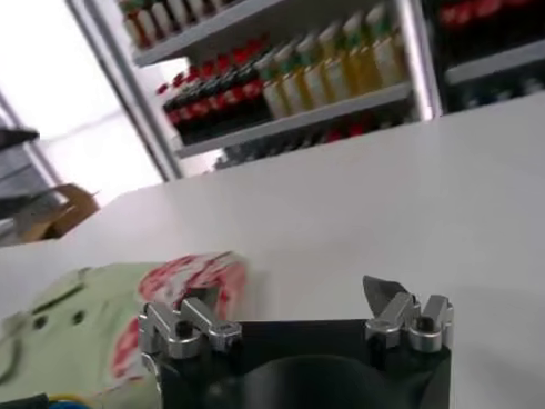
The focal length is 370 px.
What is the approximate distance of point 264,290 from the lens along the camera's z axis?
346mm

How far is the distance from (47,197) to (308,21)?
2627 mm

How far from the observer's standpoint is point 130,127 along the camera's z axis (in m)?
2.360

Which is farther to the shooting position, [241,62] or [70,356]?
[241,62]

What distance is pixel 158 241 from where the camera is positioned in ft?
1.809

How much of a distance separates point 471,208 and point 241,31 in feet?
4.372

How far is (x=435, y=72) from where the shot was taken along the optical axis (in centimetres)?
88.9

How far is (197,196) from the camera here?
0.650 m

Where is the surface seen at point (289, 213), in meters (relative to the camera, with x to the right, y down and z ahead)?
(0.021, 0.012, 0.461)

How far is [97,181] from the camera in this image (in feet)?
9.134

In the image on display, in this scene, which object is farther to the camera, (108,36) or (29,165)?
(29,165)

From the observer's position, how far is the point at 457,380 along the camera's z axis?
0.668 ft

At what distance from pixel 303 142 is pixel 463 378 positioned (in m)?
1.225

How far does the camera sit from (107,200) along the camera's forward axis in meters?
2.860

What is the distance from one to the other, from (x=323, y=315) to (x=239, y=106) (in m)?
1.063

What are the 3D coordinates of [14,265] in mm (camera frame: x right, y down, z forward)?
(-512, 120, 741)

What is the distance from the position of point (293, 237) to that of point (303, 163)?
0.198 meters

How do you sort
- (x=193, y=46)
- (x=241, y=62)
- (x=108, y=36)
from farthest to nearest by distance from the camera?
(x=108, y=36), (x=193, y=46), (x=241, y=62)

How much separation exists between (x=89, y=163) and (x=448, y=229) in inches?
111.48

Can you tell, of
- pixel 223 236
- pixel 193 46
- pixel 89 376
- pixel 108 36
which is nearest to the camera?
pixel 89 376

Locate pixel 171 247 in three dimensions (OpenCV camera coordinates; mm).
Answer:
(-141, 60, 518)

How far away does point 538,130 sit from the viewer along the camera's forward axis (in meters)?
0.390

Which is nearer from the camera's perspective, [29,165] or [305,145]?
[305,145]
